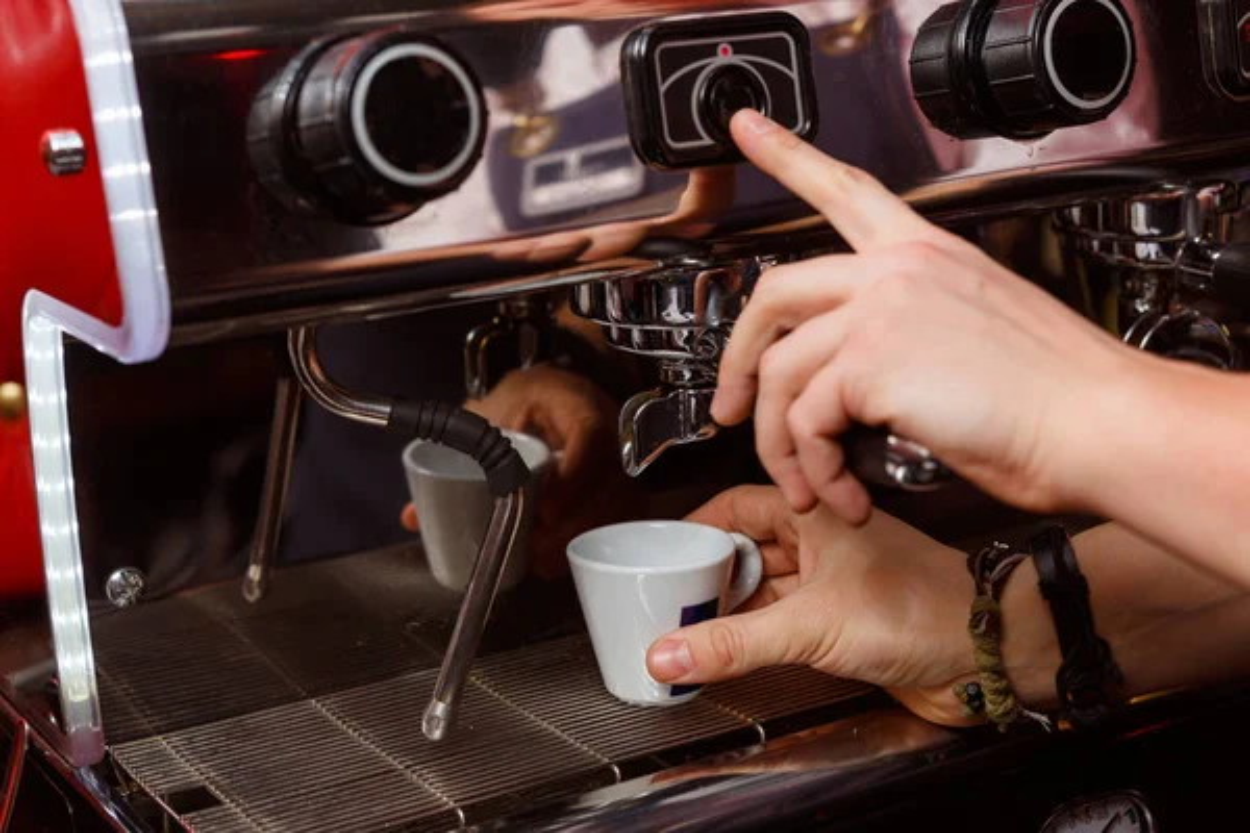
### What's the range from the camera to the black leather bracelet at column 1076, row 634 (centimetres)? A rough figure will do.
92 cm

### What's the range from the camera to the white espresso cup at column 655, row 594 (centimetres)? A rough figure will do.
91 cm

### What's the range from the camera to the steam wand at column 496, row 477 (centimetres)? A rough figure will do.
91 cm

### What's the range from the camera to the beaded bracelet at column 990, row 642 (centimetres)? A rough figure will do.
91 cm

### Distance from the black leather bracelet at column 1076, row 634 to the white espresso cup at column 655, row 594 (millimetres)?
153 mm

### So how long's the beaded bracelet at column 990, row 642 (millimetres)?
66 mm

